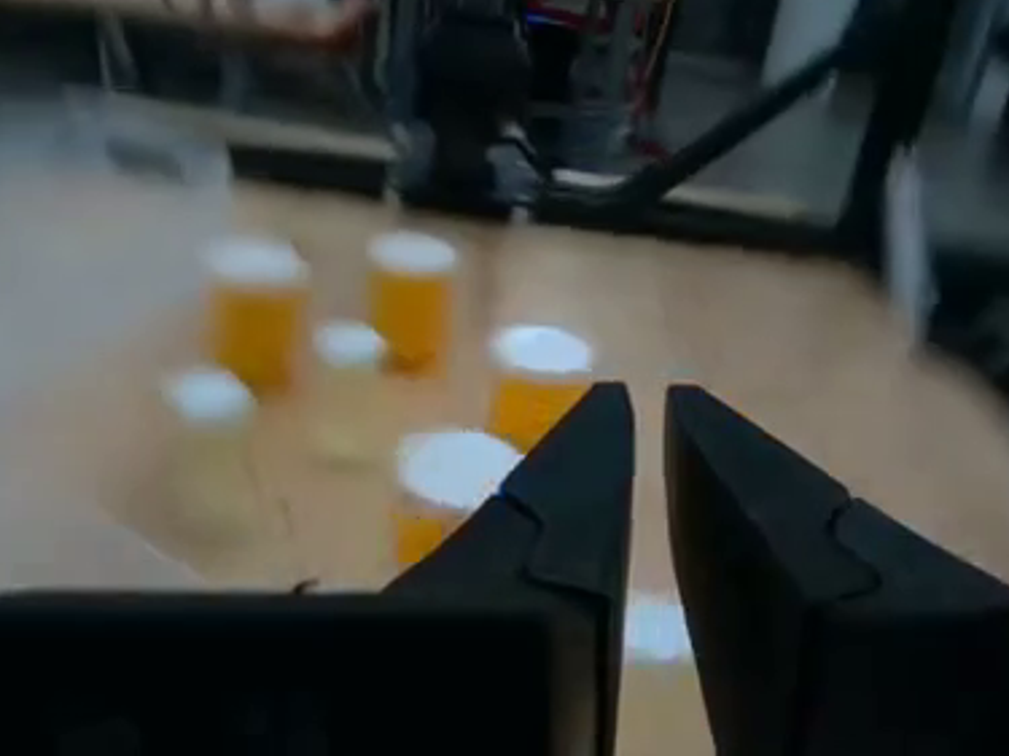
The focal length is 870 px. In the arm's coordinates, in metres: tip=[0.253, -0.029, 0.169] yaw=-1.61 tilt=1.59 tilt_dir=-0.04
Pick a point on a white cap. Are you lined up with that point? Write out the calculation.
White cap: pixel (453, 461)
Spot straight below the gripper: below the image
Error right in the image ~ -0.033 m
Error up in the image ~ 0.168 m
Image right, in the arm's axes = (cos(yaw), sin(yaw)) = (cos(-1.61), sin(-1.61)) = (-0.039, -0.999)
Image up, in the arm's axes = (-sin(yaw), cos(yaw)) = (0.999, -0.039)
Move = error right * image right + error up * image up = -0.033 * (-0.039, -0.999) + 0.168 * (0.999, -0.039) = (0.169, 0.026) m
Goal = tip + move = (0.253, -0.029) + (0.169, 0.026) = (0.422, -0.003) m
Length of the move = sqrt(0.169**2 + 0.026**2) = 0.171 m
Lined up (within 0.02 m)? 0.171 >= 0.02, so no
